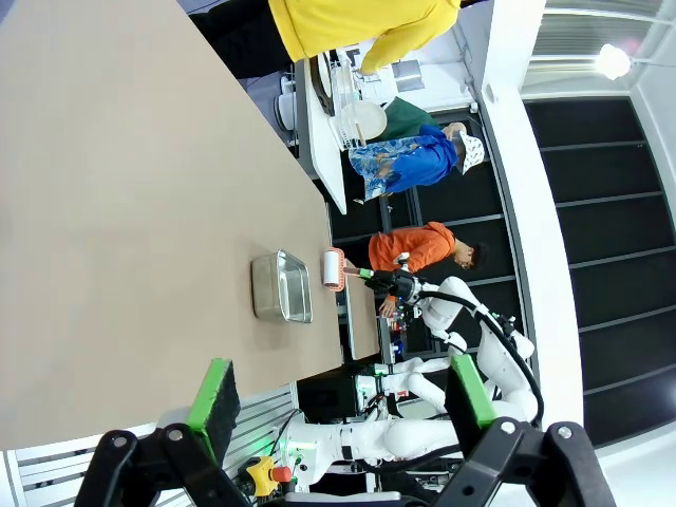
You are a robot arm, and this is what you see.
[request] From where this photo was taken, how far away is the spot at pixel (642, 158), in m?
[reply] The depth is 4.171 meters.
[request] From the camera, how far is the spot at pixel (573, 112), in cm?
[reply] 461.5 centimeters.
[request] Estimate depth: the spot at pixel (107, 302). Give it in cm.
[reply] Its depth is about 31.2 centimeters.
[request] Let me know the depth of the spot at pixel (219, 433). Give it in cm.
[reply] Its depth is about 11.8 centimeters.
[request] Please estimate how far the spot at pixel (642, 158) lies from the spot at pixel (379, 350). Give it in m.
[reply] Approximately 4.736 meters.
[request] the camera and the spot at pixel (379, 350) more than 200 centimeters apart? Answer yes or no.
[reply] yes
